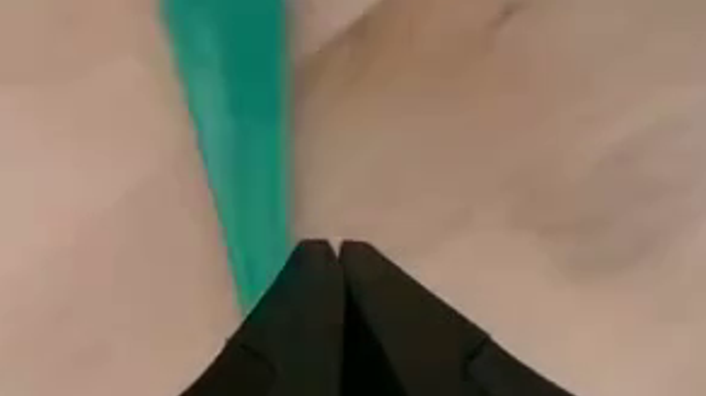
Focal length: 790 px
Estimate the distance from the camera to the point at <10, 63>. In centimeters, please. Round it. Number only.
13
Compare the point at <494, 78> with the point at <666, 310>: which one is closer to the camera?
point at <494, 78>
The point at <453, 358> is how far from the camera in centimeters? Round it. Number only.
7
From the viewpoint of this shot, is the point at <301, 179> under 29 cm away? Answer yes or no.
Yes.
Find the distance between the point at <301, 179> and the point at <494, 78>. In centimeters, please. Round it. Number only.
4
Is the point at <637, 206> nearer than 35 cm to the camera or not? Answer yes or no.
Yes.
